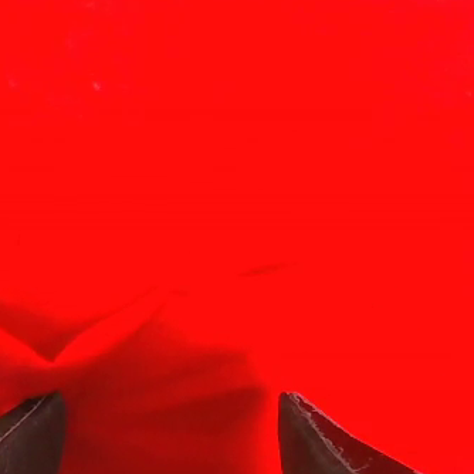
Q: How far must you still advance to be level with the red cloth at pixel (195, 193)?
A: 39 mm
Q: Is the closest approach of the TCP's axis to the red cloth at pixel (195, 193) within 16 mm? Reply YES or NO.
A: NO
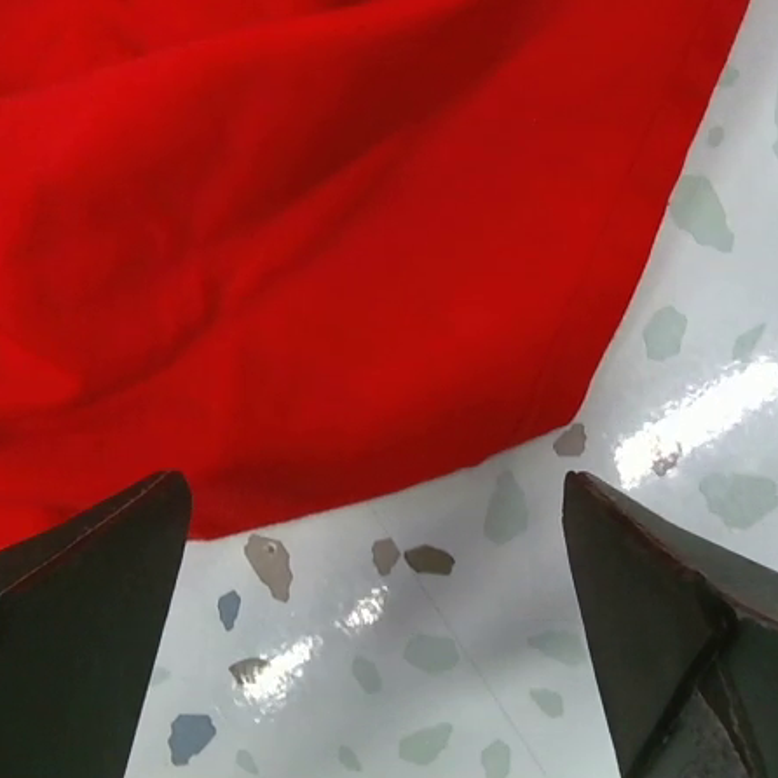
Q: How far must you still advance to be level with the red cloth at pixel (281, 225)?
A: 65 mm
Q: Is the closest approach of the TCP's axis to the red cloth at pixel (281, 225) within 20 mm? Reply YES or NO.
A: NO
